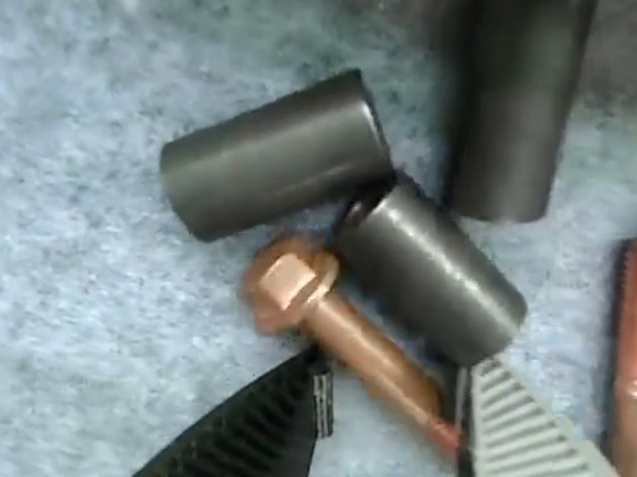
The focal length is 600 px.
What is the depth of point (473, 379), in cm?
11.0
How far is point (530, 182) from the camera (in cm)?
9.8
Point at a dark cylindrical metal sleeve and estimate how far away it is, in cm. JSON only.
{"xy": [303, 150], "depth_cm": 9.8}
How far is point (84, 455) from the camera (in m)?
0.137
